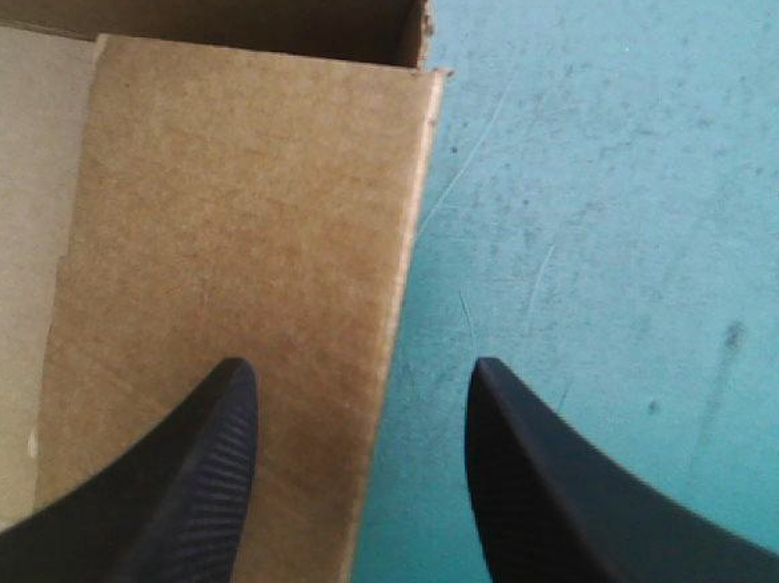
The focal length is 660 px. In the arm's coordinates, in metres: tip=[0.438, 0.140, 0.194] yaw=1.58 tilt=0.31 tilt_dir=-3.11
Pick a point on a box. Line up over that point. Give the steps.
Box: at (180, 133)
Going straight down, the gripper lands at: (358, 405)
Offset right in the picture ≈ -0.043 m
Offset up in the picture ≈ 0.052 m
Picture right, in the arm's axes = (cos(yaw), sin(yaw)) = (cos(1.58), sin(1.58)) = (-0.009, 1.000)
Picture up, in the arm's axes = (-sin(yaw), cos(yaw)) = (-1.000, -0.009)
Move = offset right × picture right + offset up × picture up = -0.043 × (-0.009, 1.000) + 0.052 × (-1.000, -0.009) = (-0.052, -0.043) m
Target = tip + move = (0.438, 0.140) + (-0.052, -0.043) = (0.386, 0.097) m
Length of the move = √((-0.052)² + (-0.043)²) = 0.067 m
Lined up before moving (within 0.02 m)? 0.067 ≥ 0.02, so no
